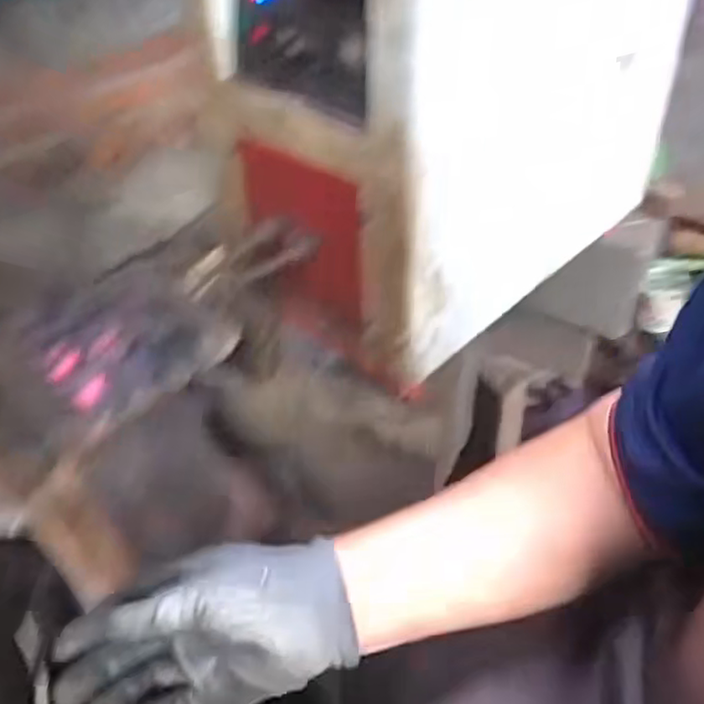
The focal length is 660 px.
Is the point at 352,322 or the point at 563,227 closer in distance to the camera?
the point at 352,322

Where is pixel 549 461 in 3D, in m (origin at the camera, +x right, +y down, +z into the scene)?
(0.120, 0.065, 0.408)

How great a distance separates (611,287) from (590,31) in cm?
44.8

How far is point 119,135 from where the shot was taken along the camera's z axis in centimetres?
115.2

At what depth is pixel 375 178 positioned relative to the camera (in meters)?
0.583

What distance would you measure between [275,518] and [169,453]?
12.8 cm

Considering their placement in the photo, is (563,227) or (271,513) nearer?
(271,513)

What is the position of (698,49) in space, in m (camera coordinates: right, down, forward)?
(0.492, -0.428, 0.874)

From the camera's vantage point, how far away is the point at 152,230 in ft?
4.155

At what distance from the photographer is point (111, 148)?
45.74 inches

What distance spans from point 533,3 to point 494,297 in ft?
1.105

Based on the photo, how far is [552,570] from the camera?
15.43 inches

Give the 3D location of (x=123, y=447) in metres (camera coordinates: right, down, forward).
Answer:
(-0.205, 0.083, 0.622)

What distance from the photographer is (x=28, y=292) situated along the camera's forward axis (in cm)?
120.2

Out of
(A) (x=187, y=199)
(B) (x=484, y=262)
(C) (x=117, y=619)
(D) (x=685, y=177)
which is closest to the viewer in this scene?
(C) (x=117, y=619)

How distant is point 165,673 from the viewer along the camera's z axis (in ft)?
1.332

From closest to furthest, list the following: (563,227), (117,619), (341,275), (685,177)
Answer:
(117,619) → (341,275) → (563,227) → (685,177)

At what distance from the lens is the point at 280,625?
37.5cm

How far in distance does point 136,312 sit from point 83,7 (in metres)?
0.743

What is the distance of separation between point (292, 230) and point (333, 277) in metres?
0.068

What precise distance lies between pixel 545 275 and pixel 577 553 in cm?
54.6

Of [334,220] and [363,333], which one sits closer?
[334,220]

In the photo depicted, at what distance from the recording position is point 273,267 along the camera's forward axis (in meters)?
0.675
